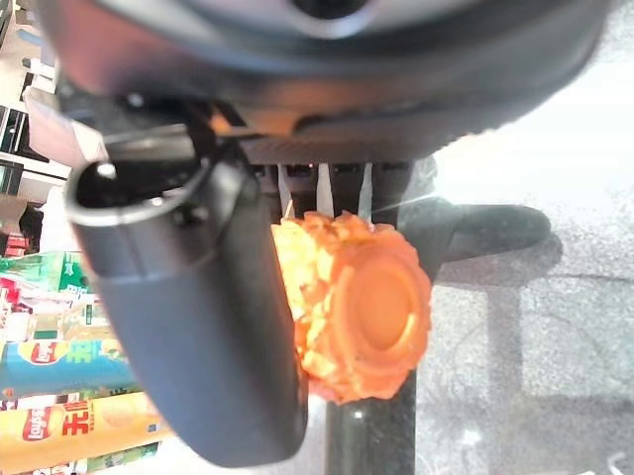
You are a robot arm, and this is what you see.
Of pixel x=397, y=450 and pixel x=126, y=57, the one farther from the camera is pixel x=397, y=450.
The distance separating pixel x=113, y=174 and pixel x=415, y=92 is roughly 57mm.
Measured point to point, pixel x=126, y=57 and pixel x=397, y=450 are 198mm apart.
